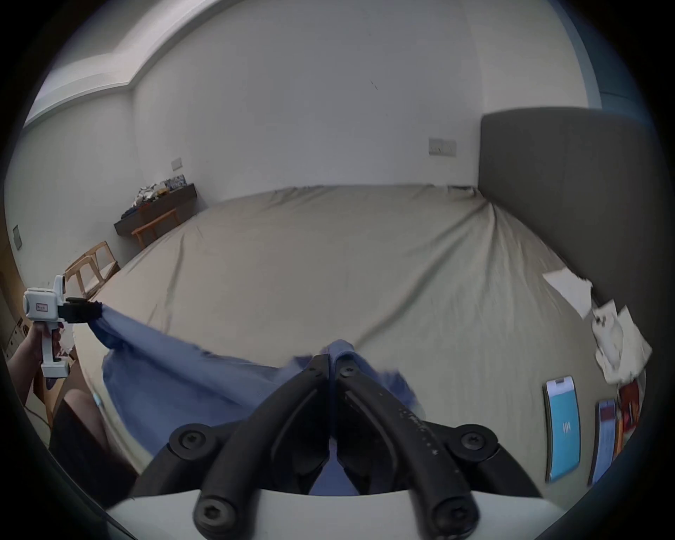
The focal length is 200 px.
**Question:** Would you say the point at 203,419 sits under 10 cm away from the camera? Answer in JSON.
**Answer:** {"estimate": false}

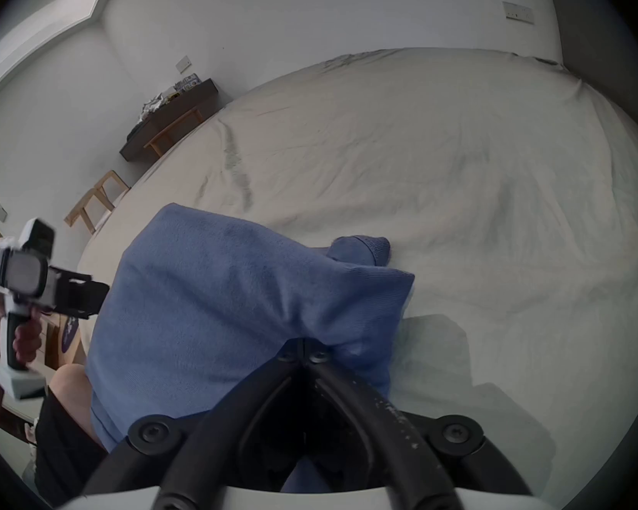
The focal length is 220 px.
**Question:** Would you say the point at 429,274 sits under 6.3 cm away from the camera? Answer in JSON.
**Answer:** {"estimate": false}

